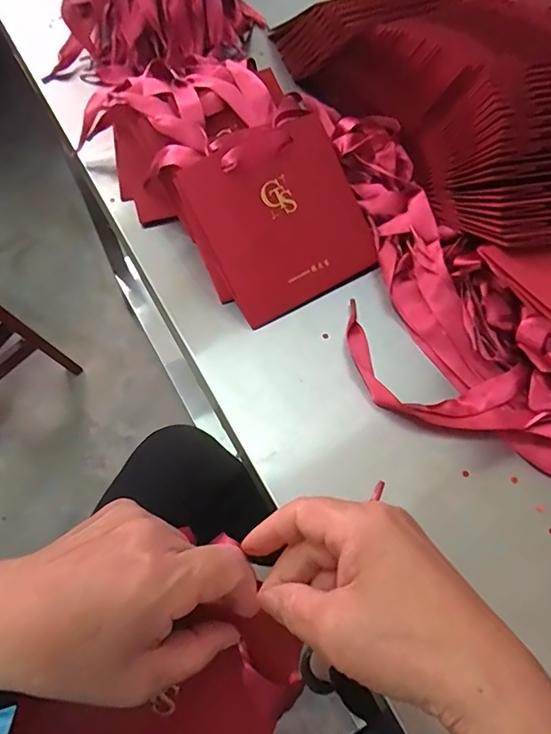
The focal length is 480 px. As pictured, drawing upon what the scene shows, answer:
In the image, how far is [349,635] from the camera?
0.639 feet

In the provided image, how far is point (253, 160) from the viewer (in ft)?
1.29

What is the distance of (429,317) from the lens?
0.40 meters

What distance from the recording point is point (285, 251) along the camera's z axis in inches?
16.19

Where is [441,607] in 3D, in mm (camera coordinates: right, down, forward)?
(66, 97, 192)

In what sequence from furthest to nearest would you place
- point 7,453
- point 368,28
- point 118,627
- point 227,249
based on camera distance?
point 7,453
point 368,28
point 227,249
point 118,627

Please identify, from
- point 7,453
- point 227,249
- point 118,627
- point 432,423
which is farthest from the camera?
point 7,453

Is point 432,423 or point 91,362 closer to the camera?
point 432,423

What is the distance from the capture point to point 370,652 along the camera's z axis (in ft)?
0.62

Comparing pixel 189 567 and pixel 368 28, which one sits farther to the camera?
pixel 368 28

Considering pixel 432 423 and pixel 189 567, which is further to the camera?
pixel 432 423

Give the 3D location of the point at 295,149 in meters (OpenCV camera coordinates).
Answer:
(0.017, -0.186, 0.409)

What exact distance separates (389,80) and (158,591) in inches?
19.44

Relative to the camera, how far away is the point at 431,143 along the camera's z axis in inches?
18.00

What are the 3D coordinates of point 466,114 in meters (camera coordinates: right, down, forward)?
(0.163, -0.215, 0.408)

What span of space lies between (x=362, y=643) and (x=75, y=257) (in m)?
1.67

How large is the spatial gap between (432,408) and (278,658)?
213mm

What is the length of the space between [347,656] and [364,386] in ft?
0.74

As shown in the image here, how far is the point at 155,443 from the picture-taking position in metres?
0.55

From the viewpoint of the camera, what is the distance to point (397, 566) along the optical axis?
0.659 feet

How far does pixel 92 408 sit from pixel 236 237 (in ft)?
3.48

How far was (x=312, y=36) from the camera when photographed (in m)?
0.52

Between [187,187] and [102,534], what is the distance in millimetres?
281
